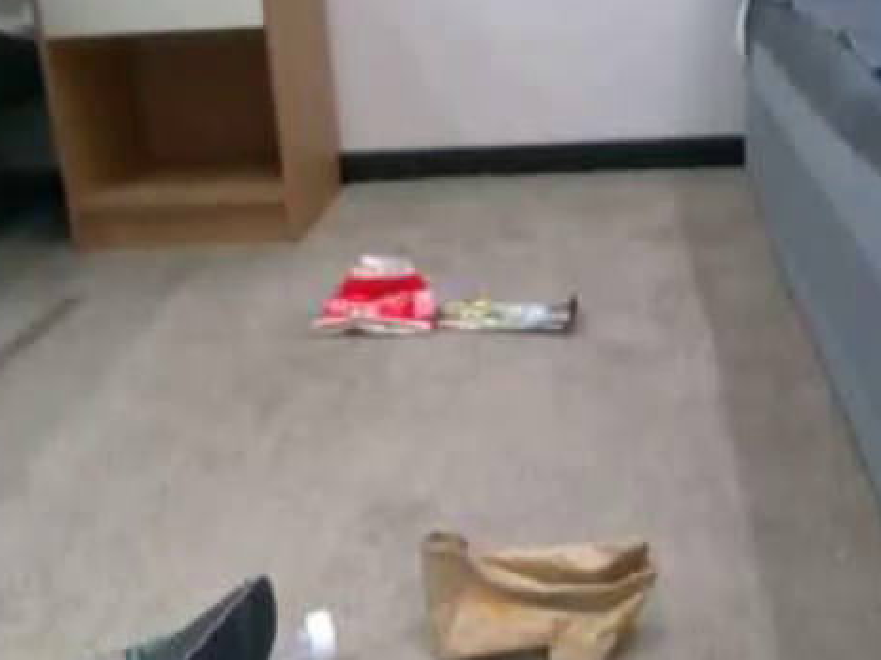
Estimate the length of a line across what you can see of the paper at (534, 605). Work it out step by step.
Physical size ~ 16.7 cm
Edge pixels: (425, 599), (642, 612)
Apparent size = sqrt((642 - 425)**2 + (612 - 599)**2) = 217 px
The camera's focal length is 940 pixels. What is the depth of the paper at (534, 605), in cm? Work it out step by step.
Distance from the camera = focal length * physical size / apparent size = 940 * 16.7 / 217 = 72.3 cm
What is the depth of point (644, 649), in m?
0.729
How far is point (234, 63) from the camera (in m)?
1.769
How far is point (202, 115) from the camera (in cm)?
179.3
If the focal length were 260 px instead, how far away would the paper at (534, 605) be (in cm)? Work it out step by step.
Distance from the camera = focal length * physical size / apparent size = 260 * 16.7 / 217 = 20.0 cm
